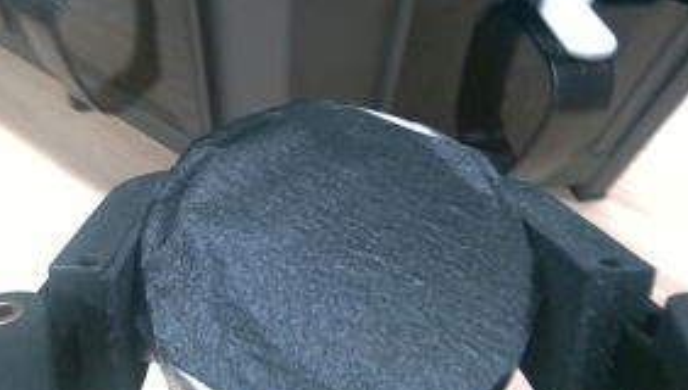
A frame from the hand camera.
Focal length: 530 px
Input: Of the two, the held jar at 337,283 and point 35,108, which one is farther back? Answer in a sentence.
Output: Checking the held jar at 337,283 against point 35,108, the farther from the camera turns out to be point 35,108.
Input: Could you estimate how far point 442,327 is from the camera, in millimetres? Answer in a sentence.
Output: Measured from the camera, point 442,327 is 65 mm away.
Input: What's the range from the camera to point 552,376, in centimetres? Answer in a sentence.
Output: The camera is separated from point 552,376 by 8 cm.
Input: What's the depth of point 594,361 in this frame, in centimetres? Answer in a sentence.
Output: Point 594,361 is at a depth of 8 cm.
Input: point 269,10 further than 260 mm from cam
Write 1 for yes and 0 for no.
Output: 0
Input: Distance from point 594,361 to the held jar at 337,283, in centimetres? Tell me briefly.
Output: Straight-line distance, the held jar at 337,283 to point 594,361: 4 cm.
